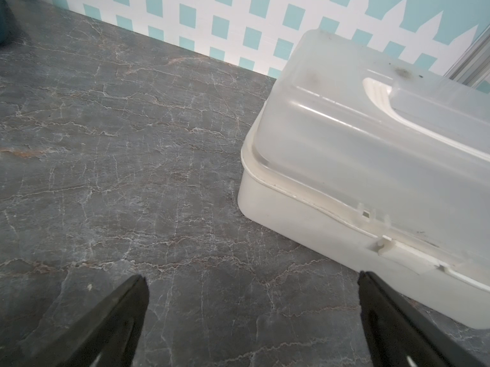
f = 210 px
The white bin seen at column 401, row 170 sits 106 millimeters from the gripper's fingertips.
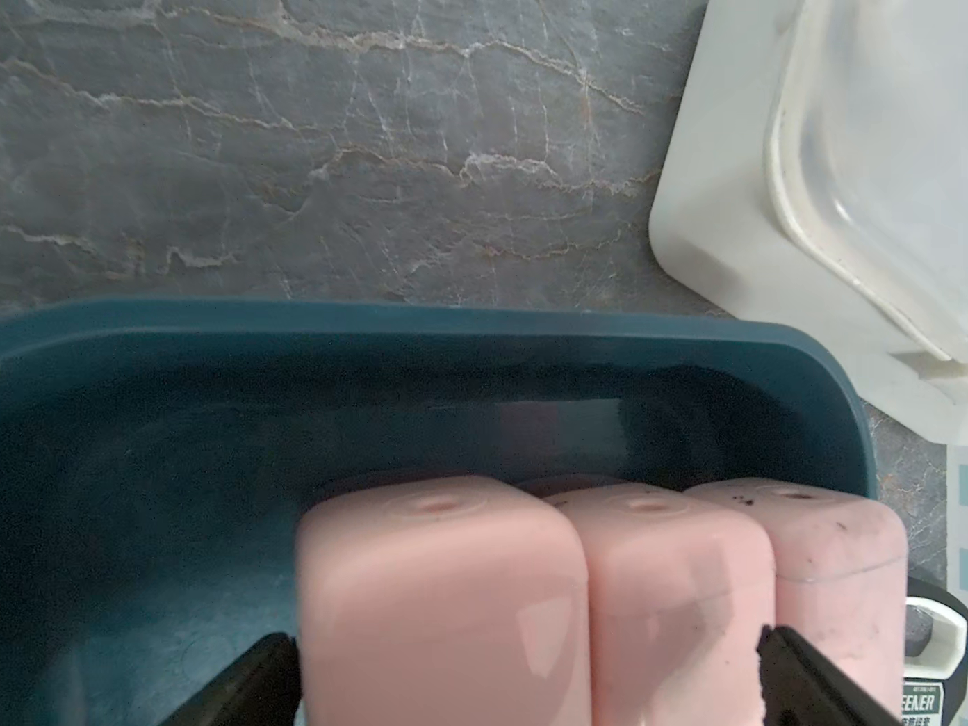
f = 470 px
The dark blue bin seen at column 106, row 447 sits 116 millimeters from the gripper's fingertips.
